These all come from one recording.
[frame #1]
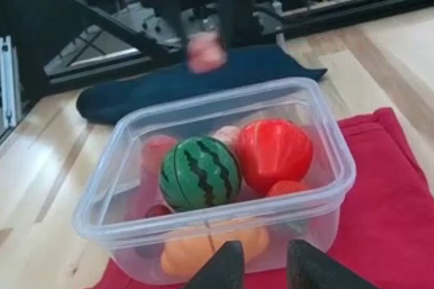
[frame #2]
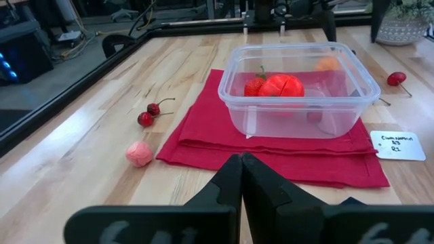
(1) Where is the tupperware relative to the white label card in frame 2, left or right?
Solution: left
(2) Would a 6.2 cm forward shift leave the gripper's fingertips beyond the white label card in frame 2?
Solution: no
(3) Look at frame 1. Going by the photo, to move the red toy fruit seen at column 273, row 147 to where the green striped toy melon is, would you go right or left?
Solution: left
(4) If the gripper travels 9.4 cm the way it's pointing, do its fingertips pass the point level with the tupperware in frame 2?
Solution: no
